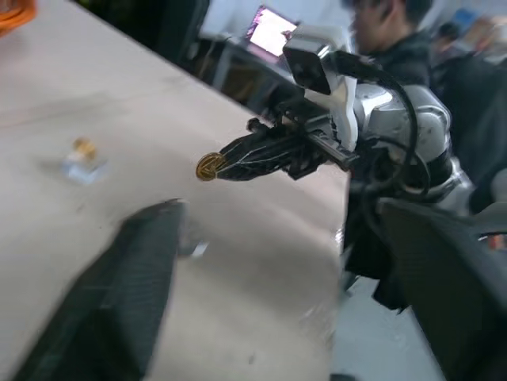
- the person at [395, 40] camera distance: 92.4 centimetres
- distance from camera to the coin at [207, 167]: 27.6 centimetres
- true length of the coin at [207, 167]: 3.0 centimetres
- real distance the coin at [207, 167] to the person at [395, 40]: 91.1 centimetres
